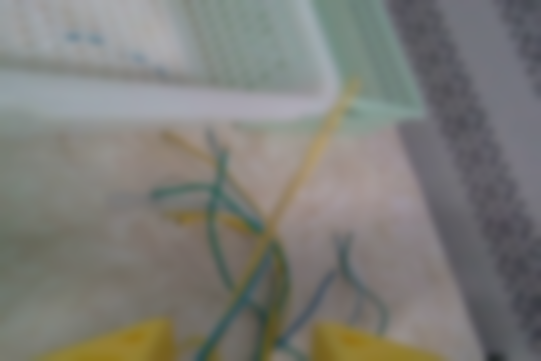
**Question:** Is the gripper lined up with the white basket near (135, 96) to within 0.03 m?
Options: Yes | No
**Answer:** No

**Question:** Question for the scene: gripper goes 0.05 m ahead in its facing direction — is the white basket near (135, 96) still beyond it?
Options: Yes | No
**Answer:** Yes

